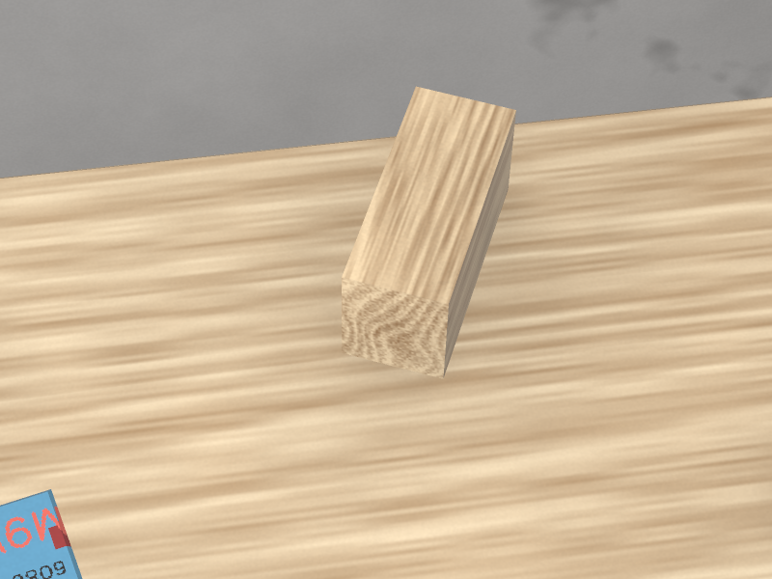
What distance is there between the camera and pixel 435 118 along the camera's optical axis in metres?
0.487

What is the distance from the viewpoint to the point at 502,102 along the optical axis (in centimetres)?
59.7

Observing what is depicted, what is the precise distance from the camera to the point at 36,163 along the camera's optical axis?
0.587 metres

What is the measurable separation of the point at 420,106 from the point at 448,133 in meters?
0.010

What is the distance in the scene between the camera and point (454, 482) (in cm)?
46.4

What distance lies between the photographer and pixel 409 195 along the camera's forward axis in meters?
0.473

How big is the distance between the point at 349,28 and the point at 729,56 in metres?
0.109

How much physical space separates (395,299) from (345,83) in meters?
0.133

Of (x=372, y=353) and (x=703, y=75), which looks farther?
(x=703, y=75)

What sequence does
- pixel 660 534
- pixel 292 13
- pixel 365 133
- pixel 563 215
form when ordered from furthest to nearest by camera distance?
pixel 365 133
pixel 292 13
pixel 563 215
pixel 660 534

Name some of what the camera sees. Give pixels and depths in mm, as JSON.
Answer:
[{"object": "block", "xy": [427, 233], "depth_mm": 467}]

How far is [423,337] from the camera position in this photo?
46.9 cm

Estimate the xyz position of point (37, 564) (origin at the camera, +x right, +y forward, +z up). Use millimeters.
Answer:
(-61, 376, -48)

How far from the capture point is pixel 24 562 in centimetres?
37.6

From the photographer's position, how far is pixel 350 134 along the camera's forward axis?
23.54 inches

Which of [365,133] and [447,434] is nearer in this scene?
[447,434]

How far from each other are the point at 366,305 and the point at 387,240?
0.015 metres

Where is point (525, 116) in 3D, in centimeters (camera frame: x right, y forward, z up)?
(3.9, 60.3, 4.8)
